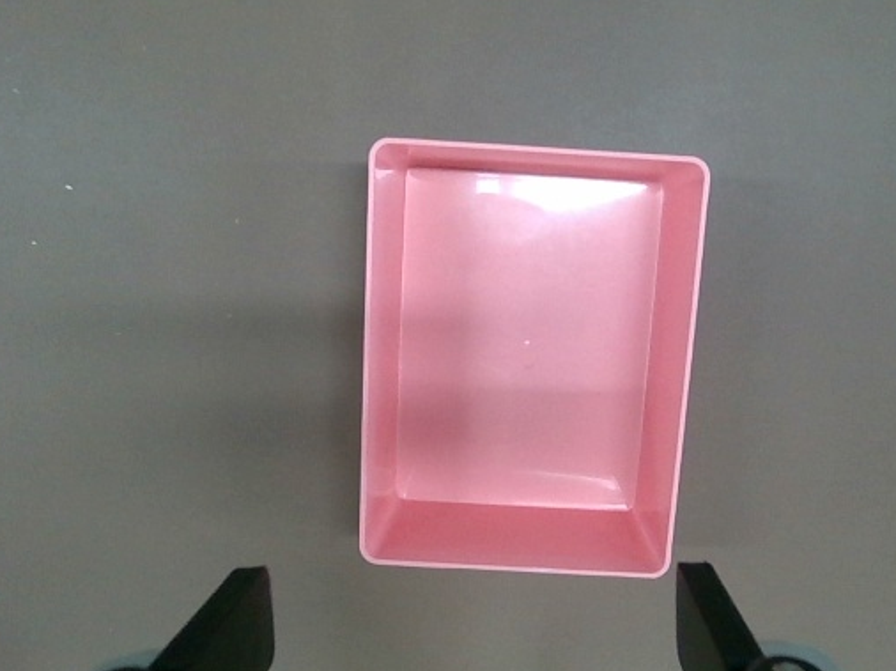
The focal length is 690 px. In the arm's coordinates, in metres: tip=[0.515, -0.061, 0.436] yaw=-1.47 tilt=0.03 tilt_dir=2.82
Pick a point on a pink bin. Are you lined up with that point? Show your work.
Pink bin: at (525, 342)
Going straight down, the gripper lands at: (508, 321)
Offset right in the image ≈ 0.014 m
Offset up in the image ≈ -0.019 m
Image right, in the arm's axes = (cos(yaw), sin(yaw)) = (cos(-1.47), sin(-1.47)) = (0.101, -0.995)
Image up, in the arm's axes = (-sin(yaw), cos(yaw)) = (0.995, 0.101)
Move = offset right × image right + offset up × image up = 0.014 × (0.101, -0.995) + (-0.019) × (0.995, 0.101) = (-0.017, -0.016) m
Goal = tip + move = (0.515, -0.061) + (-0.017, -0.016) = (0.498, -0.077) m
Distance to move = √((-0.017)² + (-0.016)²) = 0.023 m
Lined up (within 0.02 m)? 0.023 ≥ 0.02, so no
